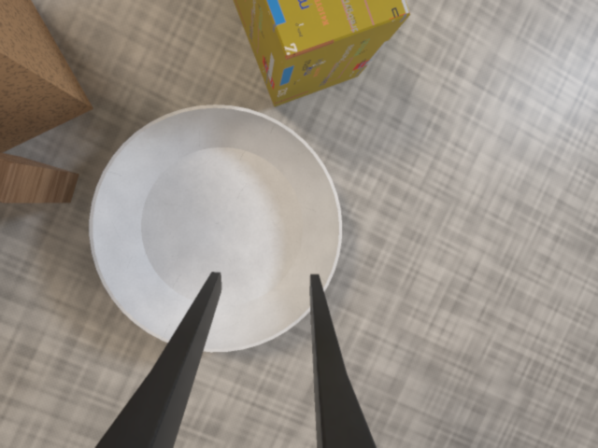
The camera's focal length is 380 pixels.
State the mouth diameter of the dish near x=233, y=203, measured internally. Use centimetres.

13.6

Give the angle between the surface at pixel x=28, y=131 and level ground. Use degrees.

90

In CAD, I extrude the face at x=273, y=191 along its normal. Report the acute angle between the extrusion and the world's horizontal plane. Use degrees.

90

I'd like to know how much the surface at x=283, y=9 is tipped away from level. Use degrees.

0

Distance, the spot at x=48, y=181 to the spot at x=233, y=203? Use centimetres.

9.9

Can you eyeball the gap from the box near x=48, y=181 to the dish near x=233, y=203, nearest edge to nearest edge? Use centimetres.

2.2

